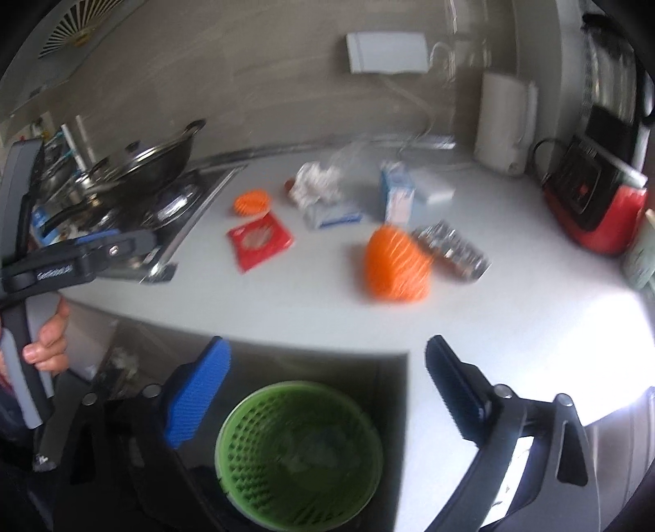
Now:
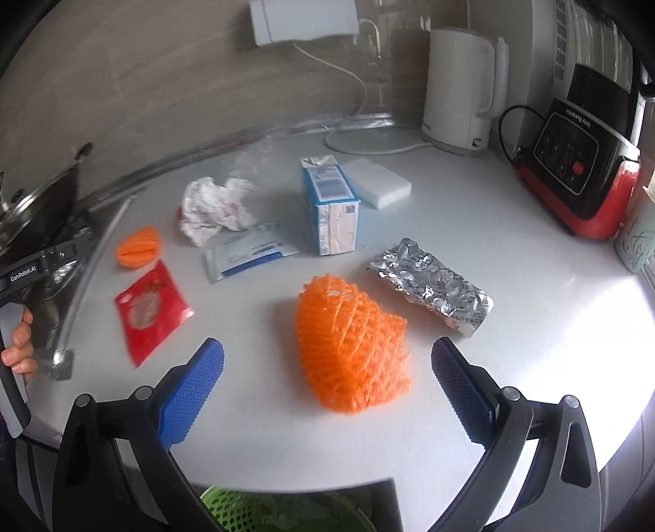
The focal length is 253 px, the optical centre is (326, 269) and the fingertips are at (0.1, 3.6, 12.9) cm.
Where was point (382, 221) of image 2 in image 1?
[430, 212]
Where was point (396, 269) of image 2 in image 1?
[432, 236]
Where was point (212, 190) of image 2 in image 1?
[317, 172]
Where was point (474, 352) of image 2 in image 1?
[473, 292]
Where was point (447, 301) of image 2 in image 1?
[461, 258]
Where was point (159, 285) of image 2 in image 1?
[270, 225]
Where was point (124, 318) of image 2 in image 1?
[236, 243]
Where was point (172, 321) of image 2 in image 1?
[279, 247]
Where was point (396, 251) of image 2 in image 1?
[435, 227]
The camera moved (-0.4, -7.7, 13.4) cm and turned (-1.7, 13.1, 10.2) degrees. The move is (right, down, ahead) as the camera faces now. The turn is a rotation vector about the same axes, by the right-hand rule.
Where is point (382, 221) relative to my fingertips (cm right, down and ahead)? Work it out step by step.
Match in image 1: (430, 212)
Lens distortion: too large to triangulate
Depth ≈ 29.0 cm
Right of the camera ≈ 6.6 cm
Down from the camera ≈ -5.7 cm
From the fingertips = (right, down, depth) − fingertips = (6.6, -5.7, 29.0) − (0.1, 3.6, 12.9) = (6.5, -9.3, 16.1) cm
If I closed now, would that point be between the fingertips? no
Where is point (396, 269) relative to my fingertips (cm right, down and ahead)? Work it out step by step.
Match in image 1: (432, 236)
Lens distortion: too large to triangulate
Depth ≈ 23.2 cm
Right of the camera ≈ 6.6 cm
Down from the camera ≈ 0.0 cm
From the fingertips = (right, down, depth) − fingertips = (6.6, 0.0, 23.2) − (0.1, 3.6, 12.9) = (6.5, -3.6, 10.3) cm
If I closed now, would that point be between the fingertips? no
